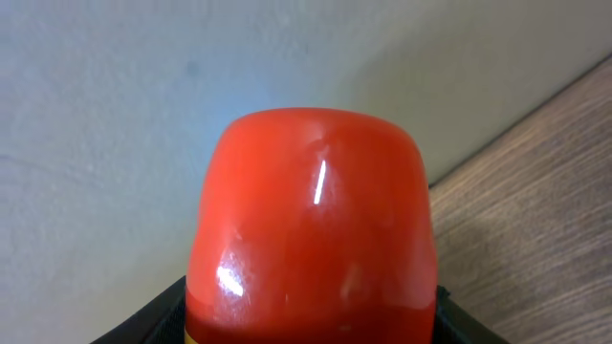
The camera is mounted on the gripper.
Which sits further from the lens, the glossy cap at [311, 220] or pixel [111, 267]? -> pixel [111, 267]
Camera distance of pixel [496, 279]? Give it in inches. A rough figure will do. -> 8
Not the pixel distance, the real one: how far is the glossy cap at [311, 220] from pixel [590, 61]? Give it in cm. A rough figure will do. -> 26
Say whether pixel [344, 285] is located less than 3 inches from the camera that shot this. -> yes
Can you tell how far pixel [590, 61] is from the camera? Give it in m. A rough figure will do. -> 0.21
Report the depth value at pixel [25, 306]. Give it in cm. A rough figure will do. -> 21
